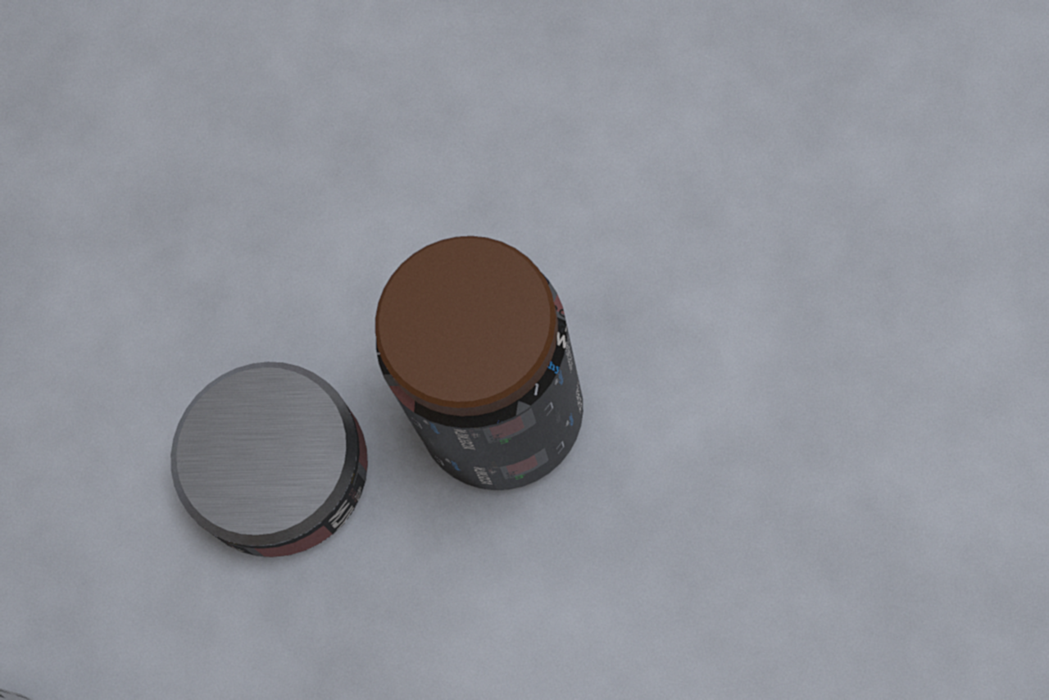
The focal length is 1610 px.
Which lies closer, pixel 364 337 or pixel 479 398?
pixel 479 398

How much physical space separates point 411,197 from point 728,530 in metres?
0.224

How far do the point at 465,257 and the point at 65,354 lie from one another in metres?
0.250

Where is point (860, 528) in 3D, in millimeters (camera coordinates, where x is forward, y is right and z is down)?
(714, 149, 79)

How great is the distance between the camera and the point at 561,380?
64.7cm

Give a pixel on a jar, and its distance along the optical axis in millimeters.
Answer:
[480, 361], 616 millimeters

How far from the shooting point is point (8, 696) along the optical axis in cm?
68.7

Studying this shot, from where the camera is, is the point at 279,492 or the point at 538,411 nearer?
the point at 538,411

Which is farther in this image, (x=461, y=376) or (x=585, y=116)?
(x=585, y=116)

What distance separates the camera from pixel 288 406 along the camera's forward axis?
0.721 m

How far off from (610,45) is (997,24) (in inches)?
7.43

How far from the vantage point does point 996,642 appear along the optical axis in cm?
69.3

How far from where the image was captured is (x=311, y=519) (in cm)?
70.5

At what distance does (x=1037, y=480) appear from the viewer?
0.713 metres

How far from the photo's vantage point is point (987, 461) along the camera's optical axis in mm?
718

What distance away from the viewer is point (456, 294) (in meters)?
0.626

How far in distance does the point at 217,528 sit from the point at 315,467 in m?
0.050

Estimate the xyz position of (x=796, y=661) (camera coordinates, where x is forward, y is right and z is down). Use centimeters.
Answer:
(69.9, 11.9, 13.5)
